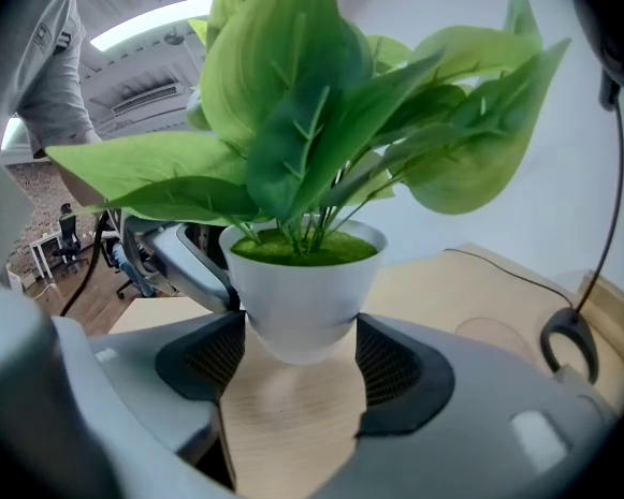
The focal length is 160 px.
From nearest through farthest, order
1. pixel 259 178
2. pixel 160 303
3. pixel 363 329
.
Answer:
1. pixel 259 178
2. pixel 363 329
3. pixel 160 303

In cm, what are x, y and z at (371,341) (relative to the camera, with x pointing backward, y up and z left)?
(-7.3, -4.5, -2.9)

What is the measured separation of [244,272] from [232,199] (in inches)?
1.25

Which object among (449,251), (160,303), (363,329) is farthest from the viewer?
(449,251)

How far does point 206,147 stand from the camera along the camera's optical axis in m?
0.055

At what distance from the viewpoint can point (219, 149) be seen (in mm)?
57

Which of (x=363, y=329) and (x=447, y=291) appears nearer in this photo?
(x=363, y=329)

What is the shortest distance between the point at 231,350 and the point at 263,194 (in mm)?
80

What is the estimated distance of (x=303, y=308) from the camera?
0.219ft

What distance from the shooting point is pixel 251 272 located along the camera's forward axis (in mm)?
62

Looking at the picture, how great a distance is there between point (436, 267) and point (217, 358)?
440mm

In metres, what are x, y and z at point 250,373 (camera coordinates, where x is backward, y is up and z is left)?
(-0.152, -0.142, 0.066)

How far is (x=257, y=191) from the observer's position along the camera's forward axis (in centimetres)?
6.0

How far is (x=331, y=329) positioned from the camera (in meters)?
0.080

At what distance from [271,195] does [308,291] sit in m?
0.040

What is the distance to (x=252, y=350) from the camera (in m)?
0.181

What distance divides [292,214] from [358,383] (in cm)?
18.4

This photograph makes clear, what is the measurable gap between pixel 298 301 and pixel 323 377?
14.7 cm

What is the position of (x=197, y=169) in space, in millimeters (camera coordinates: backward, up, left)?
(-56, 35, 50)

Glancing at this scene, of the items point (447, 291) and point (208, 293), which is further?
point (447, 291)

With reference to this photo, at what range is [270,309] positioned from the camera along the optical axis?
0.070 metres

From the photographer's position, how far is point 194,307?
235 mm

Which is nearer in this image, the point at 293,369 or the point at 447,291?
the point at 293,369
